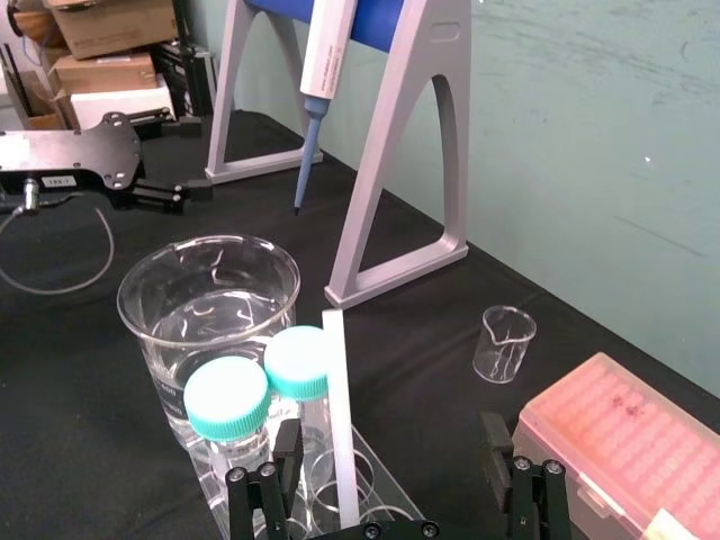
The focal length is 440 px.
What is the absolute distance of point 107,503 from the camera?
0.261 meters

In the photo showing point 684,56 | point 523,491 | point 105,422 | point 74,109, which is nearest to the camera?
point 523,491

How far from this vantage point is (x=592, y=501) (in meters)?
0.239

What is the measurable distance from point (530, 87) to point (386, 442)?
0.577m

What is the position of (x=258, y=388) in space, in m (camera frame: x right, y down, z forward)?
(-0.044, 0.046, 0.182)

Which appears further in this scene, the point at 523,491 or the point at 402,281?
the point at 402,281

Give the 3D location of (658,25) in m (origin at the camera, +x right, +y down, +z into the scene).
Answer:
(0.337, -0.289, 0.503)

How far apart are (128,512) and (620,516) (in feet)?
0.897

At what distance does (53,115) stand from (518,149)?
6.725 ft

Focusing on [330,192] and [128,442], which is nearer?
[128,442]

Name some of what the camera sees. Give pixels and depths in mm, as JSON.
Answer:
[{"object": "teal-capped tubes", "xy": [227, 396], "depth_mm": 178}, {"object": "pink tip box", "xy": [630, 444], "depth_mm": 253}, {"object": "stirring rod", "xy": [339, 394], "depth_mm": 144}]

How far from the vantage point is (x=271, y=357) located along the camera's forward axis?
19.5 cm

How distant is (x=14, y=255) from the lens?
17.13 inches

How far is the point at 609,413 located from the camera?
0.880 ft

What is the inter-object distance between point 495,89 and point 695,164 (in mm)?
306

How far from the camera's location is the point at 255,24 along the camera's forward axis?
1264 millimetres

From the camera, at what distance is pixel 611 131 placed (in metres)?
0.585

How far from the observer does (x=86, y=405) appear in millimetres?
311
